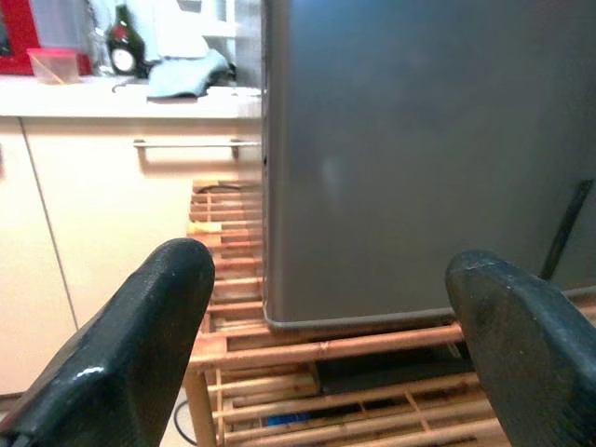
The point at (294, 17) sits twenty-seven centimetres from the camera.
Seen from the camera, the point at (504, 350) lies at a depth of eight centimetres.
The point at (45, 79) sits seventy-nine centimetres from the camera.
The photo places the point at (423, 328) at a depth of forty-two centimetres.
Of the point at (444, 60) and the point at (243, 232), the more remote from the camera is the point at (243, 232).
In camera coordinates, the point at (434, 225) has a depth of thirty-six centimetres.
